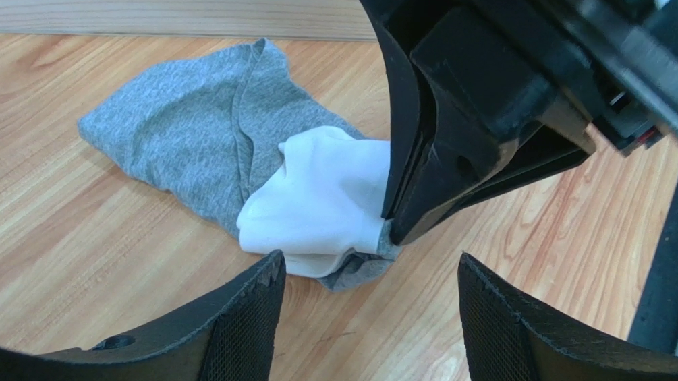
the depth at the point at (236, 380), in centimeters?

Approximately 9.7 centimeters

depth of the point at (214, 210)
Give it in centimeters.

Approximately 22.1 centimeters

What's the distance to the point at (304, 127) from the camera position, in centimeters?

Approximately 24.7 centimeters

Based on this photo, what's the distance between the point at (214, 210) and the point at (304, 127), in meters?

Approximately 0.067 meters

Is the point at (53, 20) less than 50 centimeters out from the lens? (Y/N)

Y

